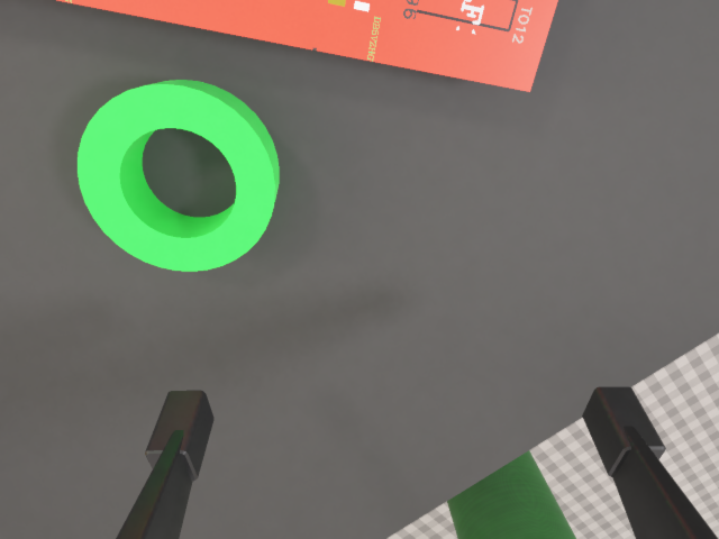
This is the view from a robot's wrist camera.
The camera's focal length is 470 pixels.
Between the surface at (215, 491) and the surface at (578, 66), the one more in the foreground is the surface at (578, 66).
The surface at (716, 521) has a depth from the camera of 50 in.
The surface at (556, 57) lies at roughly 6 in from the camera.
Of the two, the surface at (589, 7) and the surface at (119, 3), the farther is the surface at (589, 7).
The surface at (501, 392) has a depth from the camera of 8 in.
